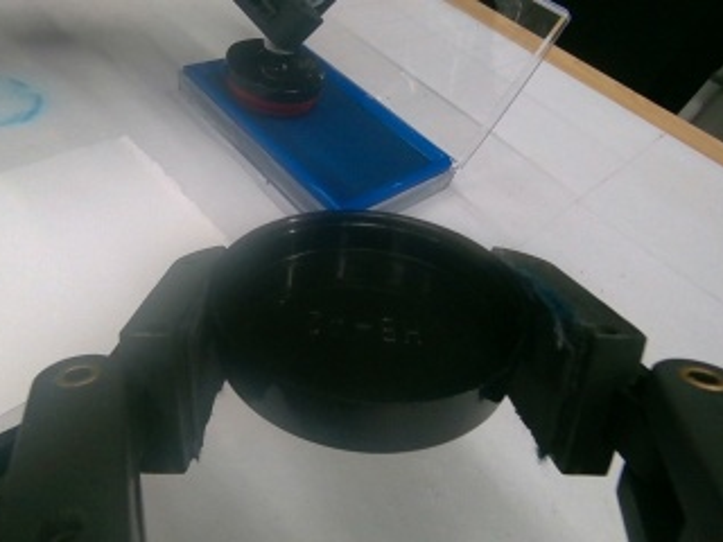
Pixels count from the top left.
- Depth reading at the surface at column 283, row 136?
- 242 millimeters
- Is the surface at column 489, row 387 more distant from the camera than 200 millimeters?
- No
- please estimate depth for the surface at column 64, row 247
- 184 millimeters
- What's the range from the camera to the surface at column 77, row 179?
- 209 millimeters
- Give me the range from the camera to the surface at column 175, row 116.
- 254 millimeters
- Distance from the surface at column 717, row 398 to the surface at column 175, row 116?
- 257 millimeters
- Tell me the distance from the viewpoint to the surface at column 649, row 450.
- 70 millimeters
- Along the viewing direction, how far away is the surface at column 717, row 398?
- 66 millimeters
